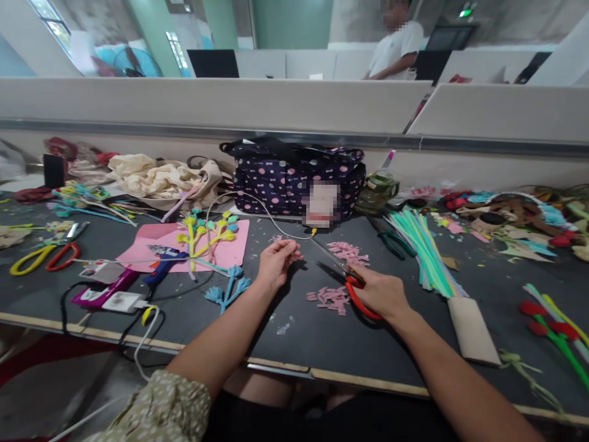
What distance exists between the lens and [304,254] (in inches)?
19.35

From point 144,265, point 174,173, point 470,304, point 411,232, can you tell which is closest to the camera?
point 470,304

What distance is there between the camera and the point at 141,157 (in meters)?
0.590

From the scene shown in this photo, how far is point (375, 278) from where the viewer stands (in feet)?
1.101

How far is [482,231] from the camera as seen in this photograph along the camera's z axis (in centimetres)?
56.9

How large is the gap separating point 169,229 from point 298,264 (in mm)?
392

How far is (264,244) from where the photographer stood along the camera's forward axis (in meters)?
0.519

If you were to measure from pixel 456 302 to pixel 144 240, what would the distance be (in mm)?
742

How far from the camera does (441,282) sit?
406mm

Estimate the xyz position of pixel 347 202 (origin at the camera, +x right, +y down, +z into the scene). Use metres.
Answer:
(0.148, -0.070, 0.547)

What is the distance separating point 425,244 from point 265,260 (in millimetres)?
397

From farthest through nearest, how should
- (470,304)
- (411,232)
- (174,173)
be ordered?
(174,173), (411,232), (470,304)

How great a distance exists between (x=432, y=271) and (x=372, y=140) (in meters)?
0.444

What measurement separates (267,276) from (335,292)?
0.499 feet

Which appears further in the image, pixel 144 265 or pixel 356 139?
pixel 356 139

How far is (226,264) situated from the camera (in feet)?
1.537

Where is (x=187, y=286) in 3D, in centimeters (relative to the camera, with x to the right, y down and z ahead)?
(-23.1, 18.9, 41.9)

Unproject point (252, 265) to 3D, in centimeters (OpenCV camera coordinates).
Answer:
(-10.0, 14.3, 46.5)

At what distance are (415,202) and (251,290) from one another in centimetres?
56.9

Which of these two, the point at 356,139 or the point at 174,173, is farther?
the point at 174,173

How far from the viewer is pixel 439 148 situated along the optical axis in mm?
546

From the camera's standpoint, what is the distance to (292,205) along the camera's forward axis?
20.94 inches
